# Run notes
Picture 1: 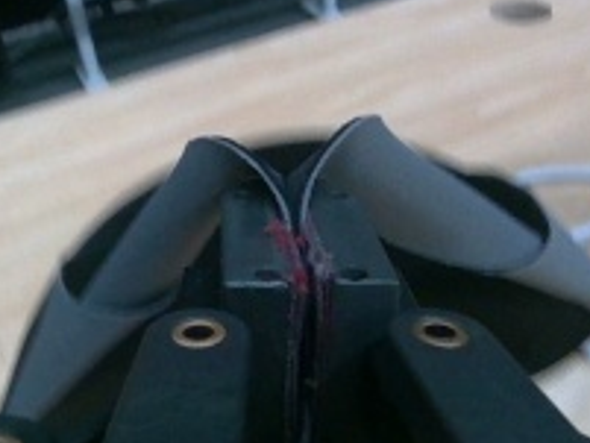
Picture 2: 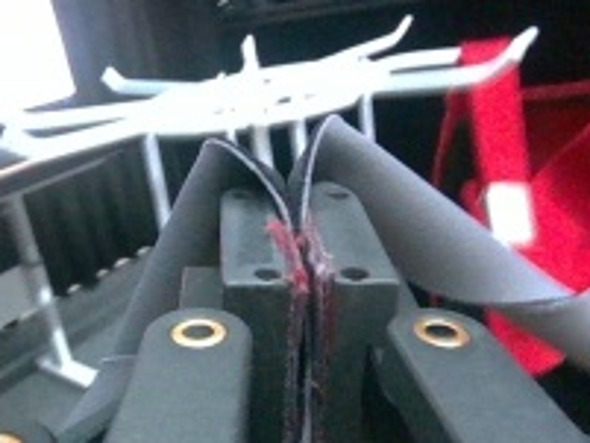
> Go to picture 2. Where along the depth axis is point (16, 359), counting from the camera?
210.9 cm
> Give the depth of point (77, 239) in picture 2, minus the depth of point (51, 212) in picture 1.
215.2 cm
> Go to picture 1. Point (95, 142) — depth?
43.6 cm
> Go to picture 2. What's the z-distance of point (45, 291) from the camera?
188.5 cm
